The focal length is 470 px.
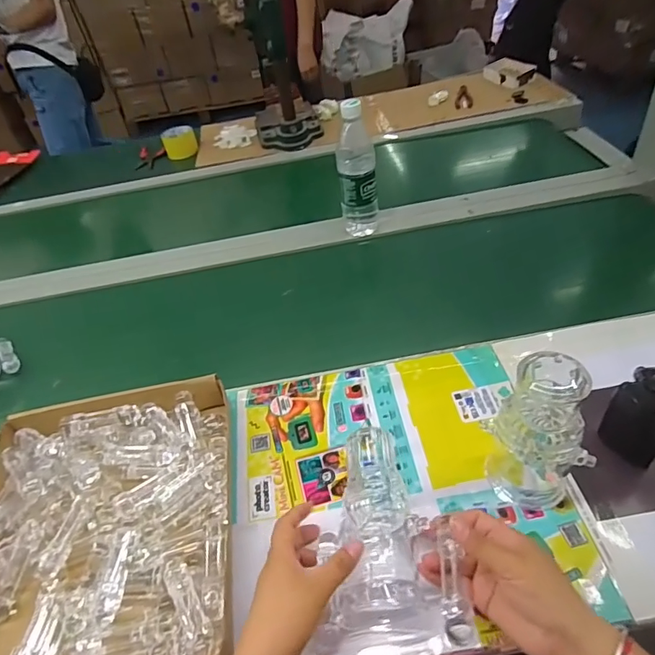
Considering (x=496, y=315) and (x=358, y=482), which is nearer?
(x=358, y=482)

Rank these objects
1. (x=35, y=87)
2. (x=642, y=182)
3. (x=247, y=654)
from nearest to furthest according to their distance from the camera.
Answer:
1. (x=247, y=654)
2. (x=642, y=182)
3. (x=35, y=87)

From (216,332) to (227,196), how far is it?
5.680ft

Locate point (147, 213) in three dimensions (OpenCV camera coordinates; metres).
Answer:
(-1.023, -0.650, 2.671)

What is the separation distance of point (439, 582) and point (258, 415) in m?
0.290

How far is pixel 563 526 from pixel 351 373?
11.47 inches

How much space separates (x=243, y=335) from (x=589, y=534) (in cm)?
71.0

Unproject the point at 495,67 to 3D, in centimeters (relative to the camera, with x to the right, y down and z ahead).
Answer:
(47.9, -74.2, 134.0)

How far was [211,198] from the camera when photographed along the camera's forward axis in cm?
256.0

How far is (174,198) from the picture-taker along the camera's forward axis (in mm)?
2646

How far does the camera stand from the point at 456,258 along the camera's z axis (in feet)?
3.310

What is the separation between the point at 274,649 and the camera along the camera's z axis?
0.346 metres

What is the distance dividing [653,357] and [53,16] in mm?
2133

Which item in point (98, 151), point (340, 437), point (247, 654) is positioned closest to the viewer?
point (247, 654)

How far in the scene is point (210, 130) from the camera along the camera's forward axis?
1.324m

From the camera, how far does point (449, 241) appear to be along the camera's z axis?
3.286 feet

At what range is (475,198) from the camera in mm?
889

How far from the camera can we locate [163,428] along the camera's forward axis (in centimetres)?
57.0

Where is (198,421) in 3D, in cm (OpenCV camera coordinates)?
(-15.8, 11.6, 57.8)

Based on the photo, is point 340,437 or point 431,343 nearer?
point 340,437

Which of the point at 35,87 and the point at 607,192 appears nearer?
the point at 607,192

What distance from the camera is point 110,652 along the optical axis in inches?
16.37

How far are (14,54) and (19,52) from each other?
29mm
